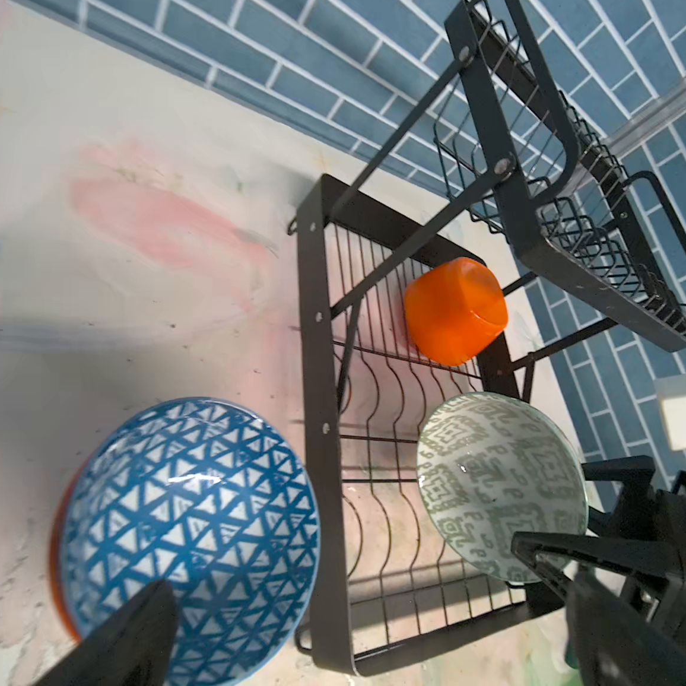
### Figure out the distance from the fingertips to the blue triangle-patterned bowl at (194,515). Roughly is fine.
16 centimeters

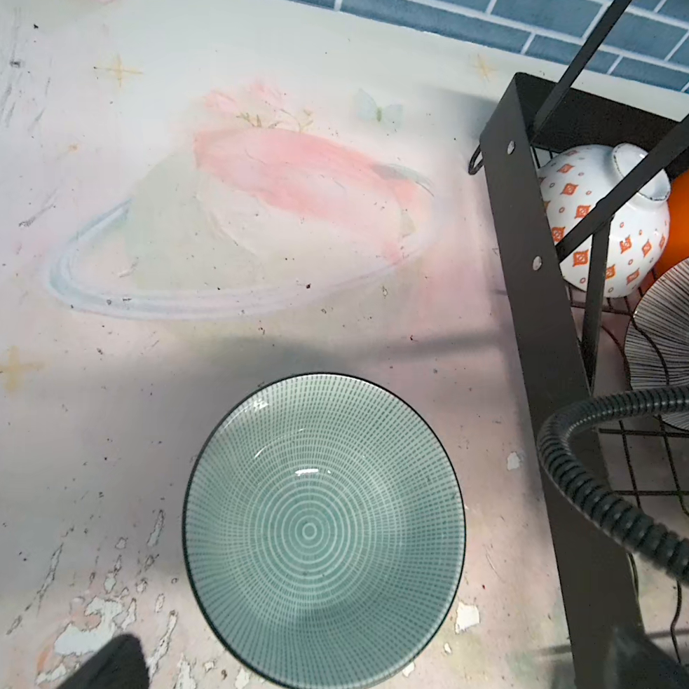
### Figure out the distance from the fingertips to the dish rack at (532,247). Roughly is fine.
27 centimeters

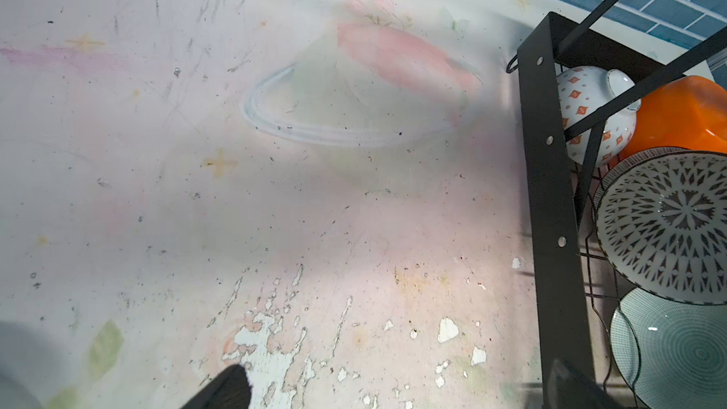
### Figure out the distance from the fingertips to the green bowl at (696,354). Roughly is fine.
35 centimeters

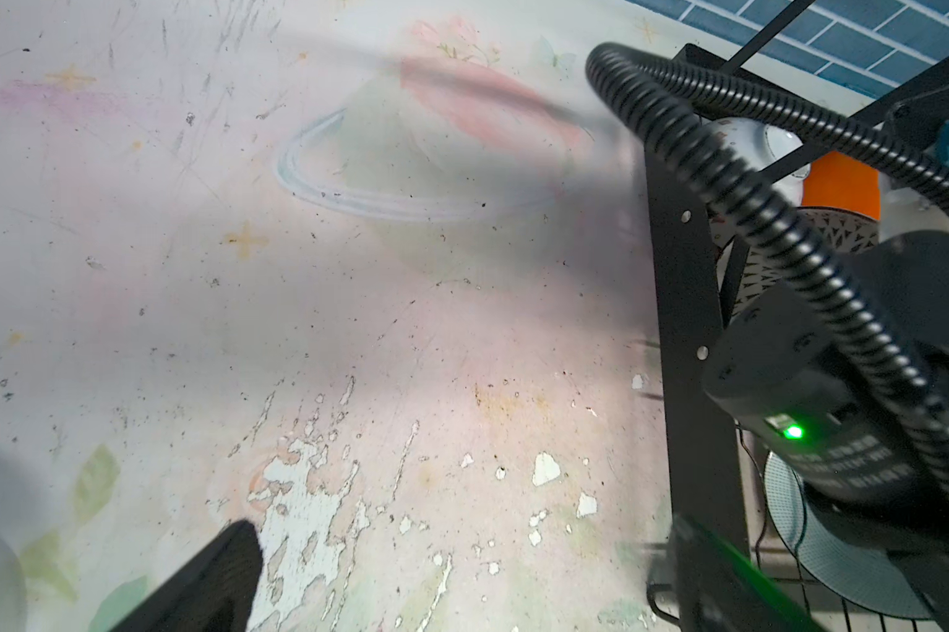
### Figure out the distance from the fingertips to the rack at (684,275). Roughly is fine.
26 centimeters

